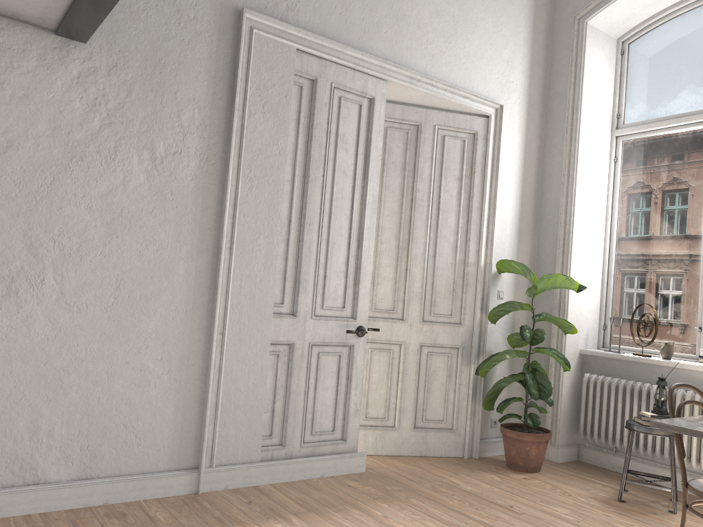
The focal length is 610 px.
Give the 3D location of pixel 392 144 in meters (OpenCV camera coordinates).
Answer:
(0.33, -1.00, 4.90)

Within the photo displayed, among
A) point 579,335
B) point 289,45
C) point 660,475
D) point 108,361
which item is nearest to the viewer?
point 108,361

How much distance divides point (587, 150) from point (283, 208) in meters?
2.84

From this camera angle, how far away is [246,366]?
379 centimetres

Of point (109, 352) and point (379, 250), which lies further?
point (379, 250)

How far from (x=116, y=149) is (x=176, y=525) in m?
2.00

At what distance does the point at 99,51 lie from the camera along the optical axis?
3.27 metres

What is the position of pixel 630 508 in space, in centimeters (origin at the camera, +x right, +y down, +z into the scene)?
(183, 157, 398)

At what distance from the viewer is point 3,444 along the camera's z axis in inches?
119

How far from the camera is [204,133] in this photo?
3.62m

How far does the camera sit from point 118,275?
3339mm

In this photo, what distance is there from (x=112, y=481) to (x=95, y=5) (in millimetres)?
2414

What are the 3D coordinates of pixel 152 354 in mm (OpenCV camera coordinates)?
(-1128, 486, 3454)

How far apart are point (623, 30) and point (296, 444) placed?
4496 millimetres

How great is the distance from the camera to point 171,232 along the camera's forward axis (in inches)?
138

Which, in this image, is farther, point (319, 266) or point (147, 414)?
point (319, 266)

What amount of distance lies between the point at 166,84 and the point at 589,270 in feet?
12.3

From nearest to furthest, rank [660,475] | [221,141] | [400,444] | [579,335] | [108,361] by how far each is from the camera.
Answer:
[108,361] < [221,141] < [660,475] < [400,444] < [579,335]

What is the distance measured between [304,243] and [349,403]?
3.87ft

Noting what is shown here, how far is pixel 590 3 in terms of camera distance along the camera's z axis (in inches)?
203

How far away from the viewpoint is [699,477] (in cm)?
439

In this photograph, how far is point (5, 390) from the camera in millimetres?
3029

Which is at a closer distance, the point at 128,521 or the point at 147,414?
the point at 128,521
